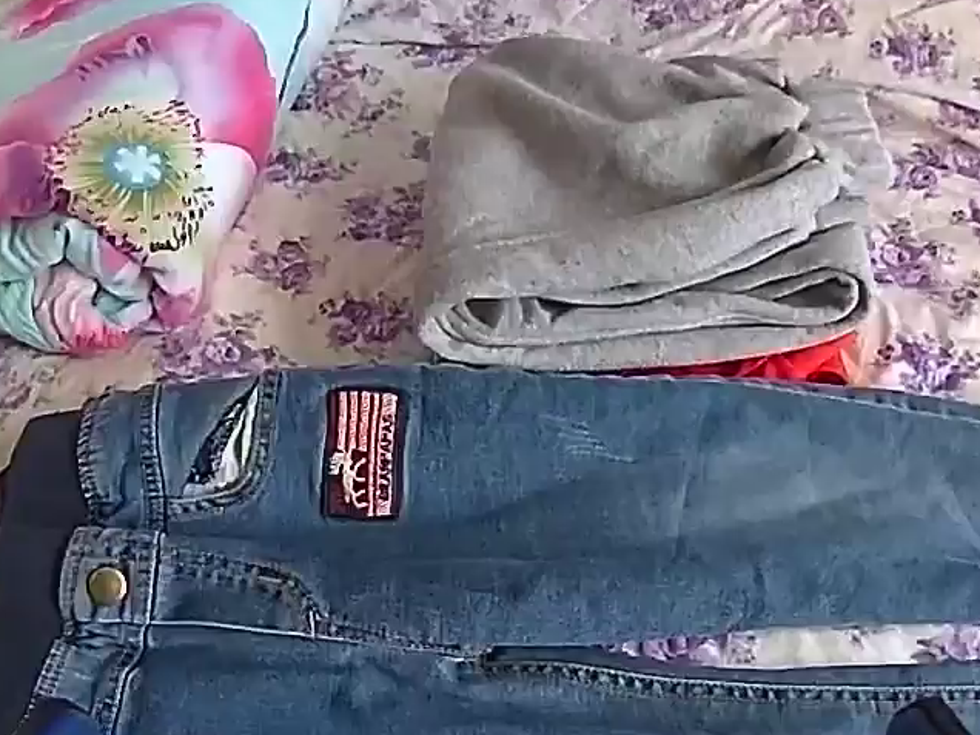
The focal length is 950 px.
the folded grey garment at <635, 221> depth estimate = 424 mm
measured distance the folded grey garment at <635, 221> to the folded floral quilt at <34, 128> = 334 mm
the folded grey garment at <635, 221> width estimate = 224 mm
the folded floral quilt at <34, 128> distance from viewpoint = 468 mm
